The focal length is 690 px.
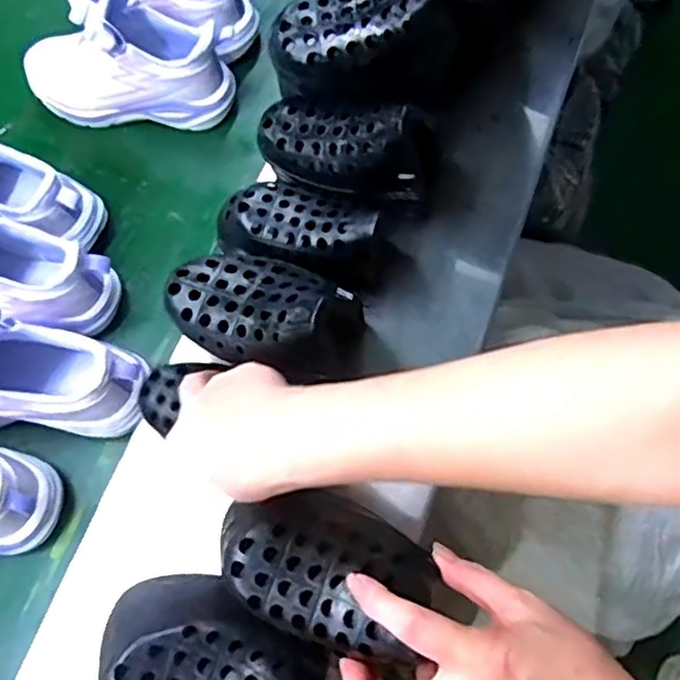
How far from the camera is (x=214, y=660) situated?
0.376 metres

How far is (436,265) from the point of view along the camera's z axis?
23.18 inches

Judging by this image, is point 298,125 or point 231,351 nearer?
point 231,351

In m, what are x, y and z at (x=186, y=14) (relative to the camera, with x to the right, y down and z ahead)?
(-0.145, -0.308, 0.651)

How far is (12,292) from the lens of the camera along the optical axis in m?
0.536

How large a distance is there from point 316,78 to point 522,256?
0.745m

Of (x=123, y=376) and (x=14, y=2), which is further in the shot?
(x=14, y=2)

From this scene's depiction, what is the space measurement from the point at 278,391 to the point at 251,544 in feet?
0.286

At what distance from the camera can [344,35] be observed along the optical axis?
508 mm

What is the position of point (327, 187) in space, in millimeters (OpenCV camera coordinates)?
(-10, -119, 540)

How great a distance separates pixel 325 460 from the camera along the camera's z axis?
33.3cm

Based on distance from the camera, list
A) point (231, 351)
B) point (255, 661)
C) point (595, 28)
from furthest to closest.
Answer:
1. point (595, 28)
2. point (231, 351)
3. point (255, 661)

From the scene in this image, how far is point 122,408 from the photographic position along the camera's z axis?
536 millimetres

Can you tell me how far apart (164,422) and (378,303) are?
0.194m

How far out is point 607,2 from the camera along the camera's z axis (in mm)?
1200

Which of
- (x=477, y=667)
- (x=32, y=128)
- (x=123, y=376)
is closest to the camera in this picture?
(x=477, y=667)

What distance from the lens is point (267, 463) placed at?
35.1cm

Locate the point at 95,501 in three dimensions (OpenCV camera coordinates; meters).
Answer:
(-0.197, 0.130, 0.555)

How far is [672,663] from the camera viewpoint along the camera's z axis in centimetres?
107.4

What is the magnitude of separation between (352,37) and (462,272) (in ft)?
0.675

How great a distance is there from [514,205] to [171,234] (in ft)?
1.024

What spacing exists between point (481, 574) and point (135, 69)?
509 mm
